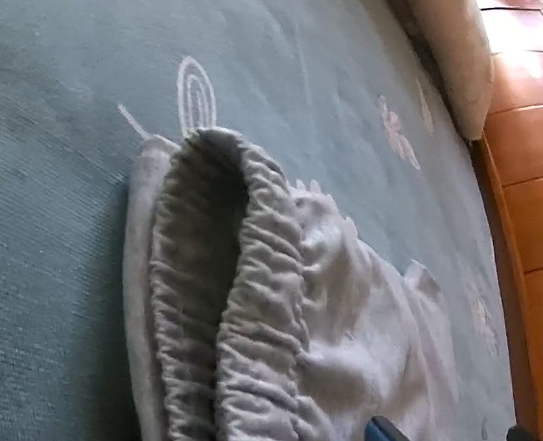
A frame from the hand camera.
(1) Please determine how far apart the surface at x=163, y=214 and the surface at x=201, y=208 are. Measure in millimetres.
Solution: The distance is about 12 mm.
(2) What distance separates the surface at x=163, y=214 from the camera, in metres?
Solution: Depth: 0.134 m.
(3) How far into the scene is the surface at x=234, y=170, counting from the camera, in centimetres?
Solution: Somewhere near 14.5 cm.
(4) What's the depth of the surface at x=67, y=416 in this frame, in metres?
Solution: It's 0.108 m away.
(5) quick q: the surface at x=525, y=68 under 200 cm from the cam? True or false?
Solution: True.
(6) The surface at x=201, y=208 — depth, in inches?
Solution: It's about 5.5 in away.
